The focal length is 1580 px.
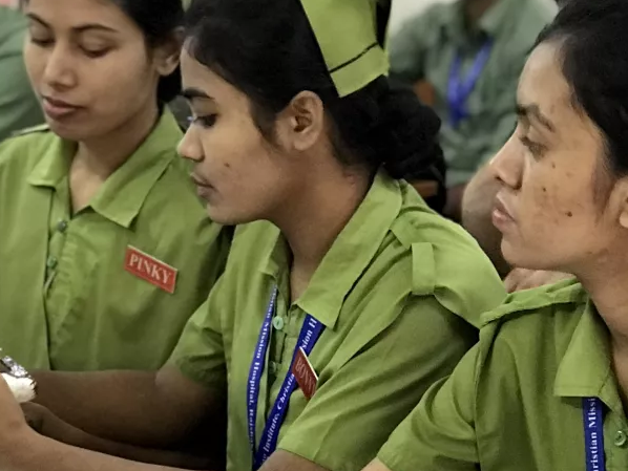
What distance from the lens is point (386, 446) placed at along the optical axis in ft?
4.84

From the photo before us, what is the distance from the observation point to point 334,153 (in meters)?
1.72

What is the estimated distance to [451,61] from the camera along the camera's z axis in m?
4.58

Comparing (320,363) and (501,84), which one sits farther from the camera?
(501,84)

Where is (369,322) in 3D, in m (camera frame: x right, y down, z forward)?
(0.06, 0.09, 1.64)

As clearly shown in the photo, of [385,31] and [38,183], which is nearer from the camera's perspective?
[385,31]

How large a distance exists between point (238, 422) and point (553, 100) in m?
0.62

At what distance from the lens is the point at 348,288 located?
1674 millimetres

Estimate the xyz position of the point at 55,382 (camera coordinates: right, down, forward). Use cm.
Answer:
(-31, 18, 190)

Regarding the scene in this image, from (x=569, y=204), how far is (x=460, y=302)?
0.31 metres

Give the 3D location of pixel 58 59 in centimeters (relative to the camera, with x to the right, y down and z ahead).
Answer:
(-32, -22, 201)

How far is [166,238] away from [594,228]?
85 centimetres

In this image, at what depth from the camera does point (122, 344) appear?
2085 millimetres

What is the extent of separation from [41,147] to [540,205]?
1.03m

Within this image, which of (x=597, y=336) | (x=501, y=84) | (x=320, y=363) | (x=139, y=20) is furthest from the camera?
(x=501, y=84)

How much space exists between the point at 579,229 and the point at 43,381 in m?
0.81

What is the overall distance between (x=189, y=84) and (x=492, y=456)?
55cm

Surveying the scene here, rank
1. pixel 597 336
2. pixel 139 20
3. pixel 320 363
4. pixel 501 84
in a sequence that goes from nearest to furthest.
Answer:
pixel 597 336 < pixel 320 363 < pixel 139 20 < pixel 501 84

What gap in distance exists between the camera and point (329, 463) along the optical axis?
158cm

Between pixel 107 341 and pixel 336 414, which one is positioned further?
pixel 107 341

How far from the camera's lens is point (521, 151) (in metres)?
1.37

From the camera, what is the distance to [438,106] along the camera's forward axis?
455cm

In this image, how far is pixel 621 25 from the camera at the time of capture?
1.32 m
